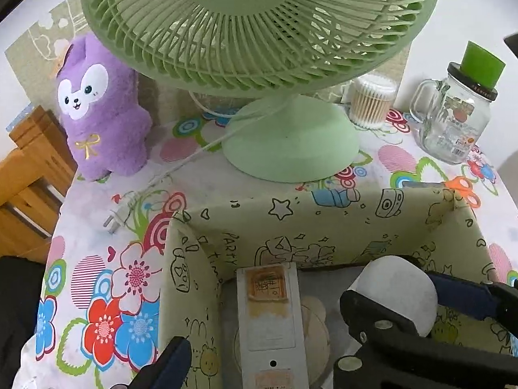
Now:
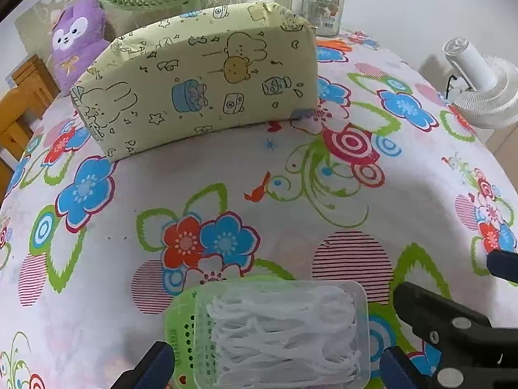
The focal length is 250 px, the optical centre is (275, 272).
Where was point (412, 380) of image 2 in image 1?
on the gripper
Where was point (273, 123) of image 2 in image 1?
out of view
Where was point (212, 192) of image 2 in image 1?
out of view
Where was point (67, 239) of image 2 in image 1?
out of view
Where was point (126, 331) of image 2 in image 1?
out of view
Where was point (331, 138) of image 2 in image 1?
out of view
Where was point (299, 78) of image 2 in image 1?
out of view
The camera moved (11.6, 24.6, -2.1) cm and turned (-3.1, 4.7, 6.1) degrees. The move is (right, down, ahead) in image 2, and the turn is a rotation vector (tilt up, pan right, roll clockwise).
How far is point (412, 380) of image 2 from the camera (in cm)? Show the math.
Match in image 1: it moves with the camera, so can't triangulate
Depth ≈ 7.1 cm
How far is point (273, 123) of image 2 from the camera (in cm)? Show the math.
Match in image 1: out of view, so can't triangulate
Depth ≈ 20.5 cm
